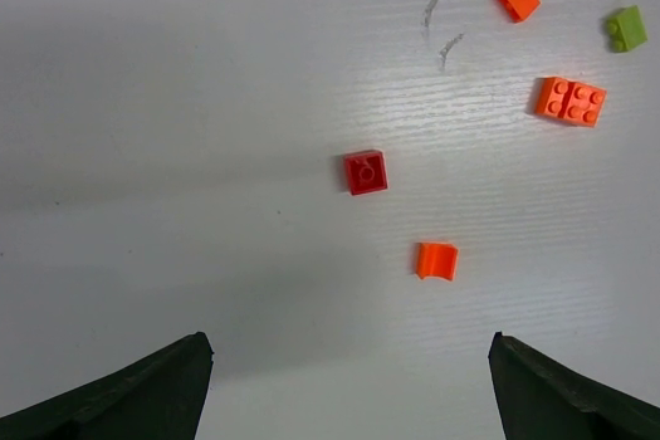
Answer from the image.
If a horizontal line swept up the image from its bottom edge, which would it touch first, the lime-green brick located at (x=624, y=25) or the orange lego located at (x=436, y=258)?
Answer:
the orange lego
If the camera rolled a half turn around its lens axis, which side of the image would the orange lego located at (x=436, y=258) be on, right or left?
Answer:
left
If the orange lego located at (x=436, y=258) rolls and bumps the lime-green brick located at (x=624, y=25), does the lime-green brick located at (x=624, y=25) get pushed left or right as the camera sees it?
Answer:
right
